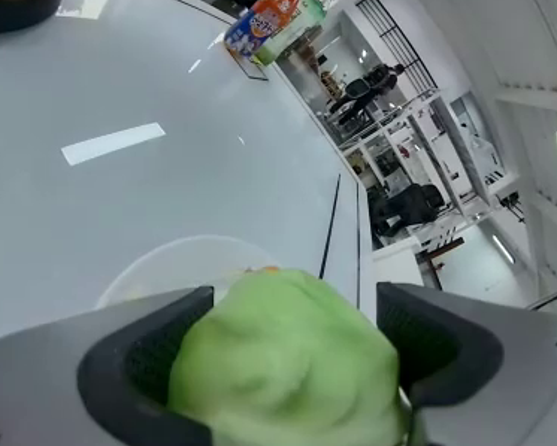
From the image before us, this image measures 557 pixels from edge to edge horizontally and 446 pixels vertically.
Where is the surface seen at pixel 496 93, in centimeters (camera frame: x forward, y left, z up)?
(203.5, -308.1, 169.4)

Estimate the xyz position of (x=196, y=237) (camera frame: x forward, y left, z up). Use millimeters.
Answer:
(137, 50, -10)

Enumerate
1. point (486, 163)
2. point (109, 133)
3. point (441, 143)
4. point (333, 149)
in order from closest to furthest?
point (109, 133) < point (333, 149) < point (486, 163) < point (441, 143)

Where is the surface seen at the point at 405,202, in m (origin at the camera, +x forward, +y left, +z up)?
(2.223, -1.358, 0.191)

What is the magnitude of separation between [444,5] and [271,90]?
3682 mm

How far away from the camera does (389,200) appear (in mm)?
2330

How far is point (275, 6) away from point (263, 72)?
0.509 feet

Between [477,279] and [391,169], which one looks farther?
[477,279]

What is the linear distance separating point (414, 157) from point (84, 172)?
131.74 inches

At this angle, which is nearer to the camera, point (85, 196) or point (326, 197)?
point (85, 196)

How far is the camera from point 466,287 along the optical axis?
16.919 feet

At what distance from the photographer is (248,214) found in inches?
7.46

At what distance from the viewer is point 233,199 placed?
0.182 m

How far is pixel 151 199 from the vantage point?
0.124m

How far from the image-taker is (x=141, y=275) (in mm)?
101

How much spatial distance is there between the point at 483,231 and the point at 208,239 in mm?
8010

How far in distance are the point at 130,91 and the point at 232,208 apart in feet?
0.388

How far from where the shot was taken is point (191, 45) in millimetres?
225

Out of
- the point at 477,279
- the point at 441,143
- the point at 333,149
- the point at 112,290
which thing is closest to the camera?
the point at 112,290

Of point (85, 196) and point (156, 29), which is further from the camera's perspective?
point (156, 29)

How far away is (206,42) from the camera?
0.854 feet

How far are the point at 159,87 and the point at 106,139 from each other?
0.264 feet

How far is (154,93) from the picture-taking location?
15.2cm
